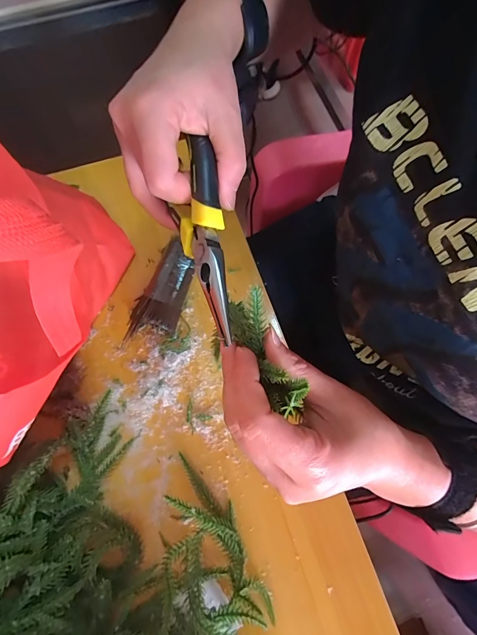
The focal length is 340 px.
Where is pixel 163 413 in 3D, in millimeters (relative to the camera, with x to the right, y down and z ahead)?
(-72, 93, 332)

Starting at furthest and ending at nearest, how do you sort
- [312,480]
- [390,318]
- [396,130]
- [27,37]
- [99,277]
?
[27,37] → [99,277] → [390,318] → [396,130] → [312,480]

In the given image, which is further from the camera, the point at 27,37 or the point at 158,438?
the point at 27,37

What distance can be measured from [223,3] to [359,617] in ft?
1.50

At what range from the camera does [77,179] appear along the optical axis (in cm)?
44.6

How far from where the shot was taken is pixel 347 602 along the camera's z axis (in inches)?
11.09

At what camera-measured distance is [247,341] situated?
187 mm

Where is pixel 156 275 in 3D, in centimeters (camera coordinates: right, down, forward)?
(-8.6, -4.4, 36.1)

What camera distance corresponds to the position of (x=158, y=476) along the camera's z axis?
315 mm

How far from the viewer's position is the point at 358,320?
0.28 metres

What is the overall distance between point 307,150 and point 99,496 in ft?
1.46

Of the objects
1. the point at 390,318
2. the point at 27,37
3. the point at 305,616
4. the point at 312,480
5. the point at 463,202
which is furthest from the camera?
the point at 27,37

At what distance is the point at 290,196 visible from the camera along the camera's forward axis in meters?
0.47

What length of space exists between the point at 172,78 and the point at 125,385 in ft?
0.86

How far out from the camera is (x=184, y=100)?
0.613 feet

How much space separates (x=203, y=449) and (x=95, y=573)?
0.392 feet

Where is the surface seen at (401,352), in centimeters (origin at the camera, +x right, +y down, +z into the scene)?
(11.4, 2.4, 23.9)

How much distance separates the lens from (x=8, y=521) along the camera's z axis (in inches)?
9.91

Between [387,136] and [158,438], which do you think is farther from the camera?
[158,438]

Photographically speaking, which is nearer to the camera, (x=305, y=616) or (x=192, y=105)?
(x=192, y=105)

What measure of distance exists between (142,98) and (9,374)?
19.6 cm

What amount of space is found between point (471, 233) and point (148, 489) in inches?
12.37

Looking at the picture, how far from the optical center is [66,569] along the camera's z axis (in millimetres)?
257
